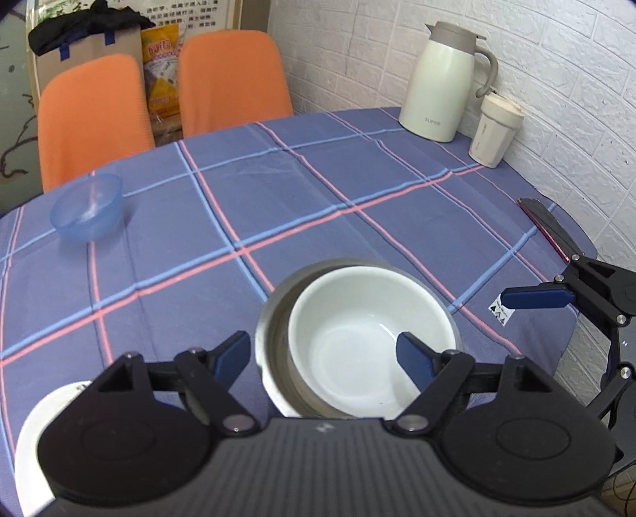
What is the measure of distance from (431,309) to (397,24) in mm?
752

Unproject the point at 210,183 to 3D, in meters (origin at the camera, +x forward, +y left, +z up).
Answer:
(0.337, 0.146, 0.099)

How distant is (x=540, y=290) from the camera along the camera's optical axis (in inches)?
6.58

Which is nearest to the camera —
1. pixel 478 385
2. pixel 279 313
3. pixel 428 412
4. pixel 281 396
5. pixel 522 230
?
pixel 428 412

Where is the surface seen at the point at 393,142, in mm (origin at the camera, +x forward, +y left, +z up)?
(489, -117, 215)

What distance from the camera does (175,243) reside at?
0.871 feet

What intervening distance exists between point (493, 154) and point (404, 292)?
43.9 centimetres

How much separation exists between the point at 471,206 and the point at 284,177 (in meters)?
0.266

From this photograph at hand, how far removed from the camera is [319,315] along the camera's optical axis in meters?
0.214

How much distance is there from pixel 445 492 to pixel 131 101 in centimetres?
87.9

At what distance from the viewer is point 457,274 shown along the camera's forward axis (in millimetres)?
291

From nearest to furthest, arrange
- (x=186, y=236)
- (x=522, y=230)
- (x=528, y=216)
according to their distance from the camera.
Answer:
(x=186, y=236) → (x=522, y=230) → (x=528, y=216)

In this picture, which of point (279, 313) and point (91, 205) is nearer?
point (279, 313)

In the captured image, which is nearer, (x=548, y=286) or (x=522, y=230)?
(x=548, y=286)

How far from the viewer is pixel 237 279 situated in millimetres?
250

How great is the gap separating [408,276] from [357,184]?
19.5 cm

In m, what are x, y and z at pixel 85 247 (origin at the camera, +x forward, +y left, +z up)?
(0.241, 0.264, 0.016)

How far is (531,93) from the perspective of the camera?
1.335ft

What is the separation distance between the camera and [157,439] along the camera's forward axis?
0.047 metres

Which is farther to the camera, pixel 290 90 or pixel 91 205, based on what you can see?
pixel 290 90

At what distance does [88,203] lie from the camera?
28.4 centimetres

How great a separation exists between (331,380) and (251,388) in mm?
58

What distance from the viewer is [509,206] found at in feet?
1.358
